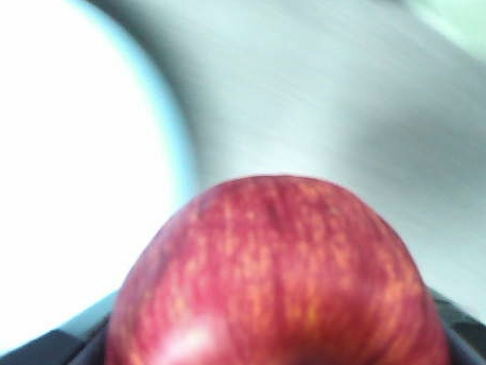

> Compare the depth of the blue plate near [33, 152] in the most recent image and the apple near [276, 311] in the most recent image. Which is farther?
The farther one is the blue plate.
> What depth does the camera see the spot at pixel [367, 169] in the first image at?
Somewhere near 8.4 in.
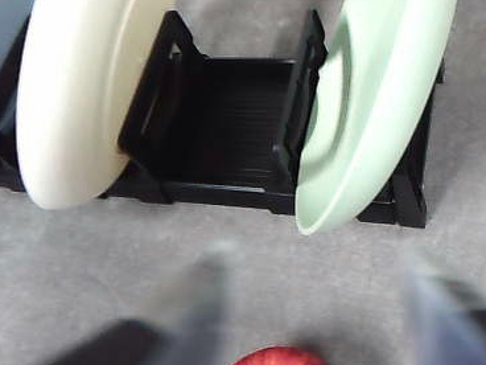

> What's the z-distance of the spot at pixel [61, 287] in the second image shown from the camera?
Depth: 17.2 in.
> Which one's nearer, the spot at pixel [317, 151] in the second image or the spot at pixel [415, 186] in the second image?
That would be the spot at pixel [415, 186] in the second image.
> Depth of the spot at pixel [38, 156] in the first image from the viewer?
Its depth is about 9.8 in.
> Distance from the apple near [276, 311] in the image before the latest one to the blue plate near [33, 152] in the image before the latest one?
Approximately 8.3 in.
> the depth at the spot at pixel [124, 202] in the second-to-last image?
Maybe 9.3 in.
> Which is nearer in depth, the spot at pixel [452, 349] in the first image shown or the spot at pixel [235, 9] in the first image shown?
The spot at pixel [452, 349] in the first image shown is in front.
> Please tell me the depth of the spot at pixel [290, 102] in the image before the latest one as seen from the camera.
Somewhere near 8.7 in.
